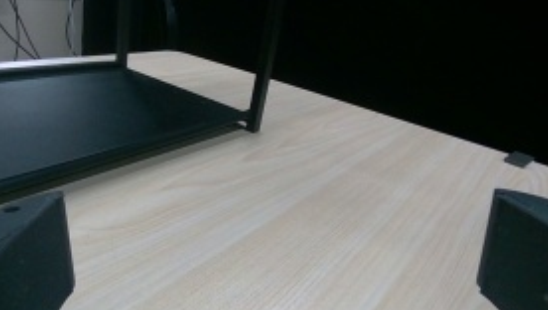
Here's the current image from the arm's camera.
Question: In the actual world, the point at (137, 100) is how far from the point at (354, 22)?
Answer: Between the point at (137, 100) and the point at (354, 22), the distance is 82.5 cm.

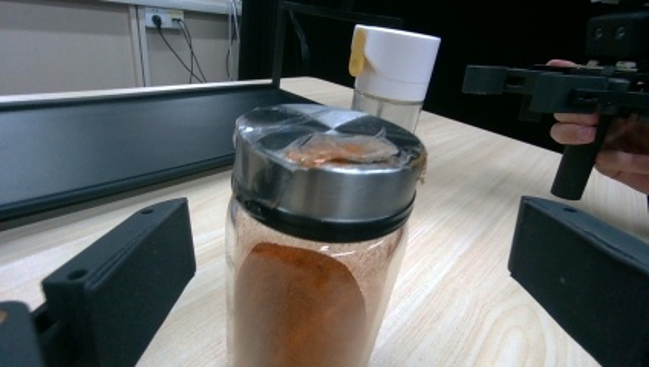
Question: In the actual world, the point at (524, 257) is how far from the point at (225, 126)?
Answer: Between the point at (524, 257) and the point at (225, 126), the distance is 32.6 cm.

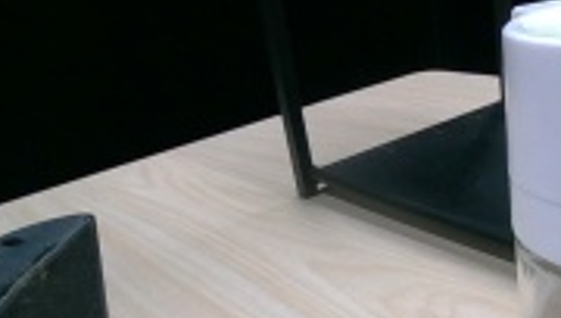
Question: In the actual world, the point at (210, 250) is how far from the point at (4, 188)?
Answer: Between the point at (210, 250) and the point at (4, 188), the distance is 103.9 cm.

